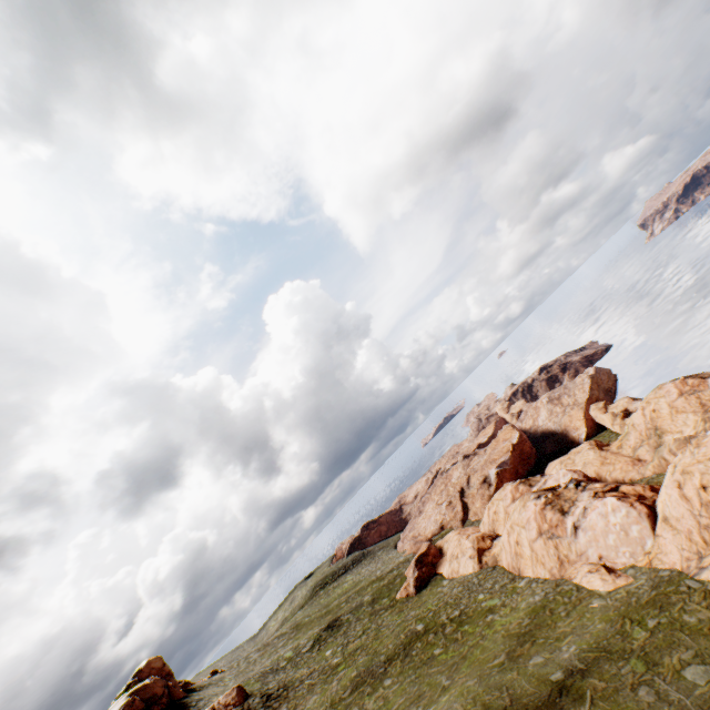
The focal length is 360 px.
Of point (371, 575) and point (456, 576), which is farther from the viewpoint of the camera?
point (371, 575)

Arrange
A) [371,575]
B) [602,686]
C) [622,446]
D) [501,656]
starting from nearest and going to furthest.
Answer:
1. [602,686]
2. [501,656]
3. [622,446]
4. [371,575]

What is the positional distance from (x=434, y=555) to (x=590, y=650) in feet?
132

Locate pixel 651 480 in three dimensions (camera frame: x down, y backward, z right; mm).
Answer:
(14176, -39969, 33411)

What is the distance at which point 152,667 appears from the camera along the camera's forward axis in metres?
51.9

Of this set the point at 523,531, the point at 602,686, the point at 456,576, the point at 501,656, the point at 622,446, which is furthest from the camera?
the point at 622,446

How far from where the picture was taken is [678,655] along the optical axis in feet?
56.7

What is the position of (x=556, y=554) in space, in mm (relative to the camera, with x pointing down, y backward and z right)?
(18616, -33188, 18824)

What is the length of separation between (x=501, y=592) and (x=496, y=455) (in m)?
48.0

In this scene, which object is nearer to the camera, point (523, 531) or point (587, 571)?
point (587, 571)

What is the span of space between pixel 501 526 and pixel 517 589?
16534 mm

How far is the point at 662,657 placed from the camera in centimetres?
1758

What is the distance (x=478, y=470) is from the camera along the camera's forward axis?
78.7 meters

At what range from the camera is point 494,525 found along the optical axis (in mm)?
51281

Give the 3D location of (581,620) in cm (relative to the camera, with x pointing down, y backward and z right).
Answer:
(1815, -2425, 1550)

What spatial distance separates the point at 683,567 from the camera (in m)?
23.5

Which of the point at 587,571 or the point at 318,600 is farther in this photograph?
the point at 318,600

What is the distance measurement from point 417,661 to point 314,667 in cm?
1726

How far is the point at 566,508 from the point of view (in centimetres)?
3409

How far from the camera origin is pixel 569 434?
7806 cm

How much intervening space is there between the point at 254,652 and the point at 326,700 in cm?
3453

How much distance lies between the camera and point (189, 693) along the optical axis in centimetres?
4566

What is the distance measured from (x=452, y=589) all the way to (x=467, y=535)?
10381 millimetres
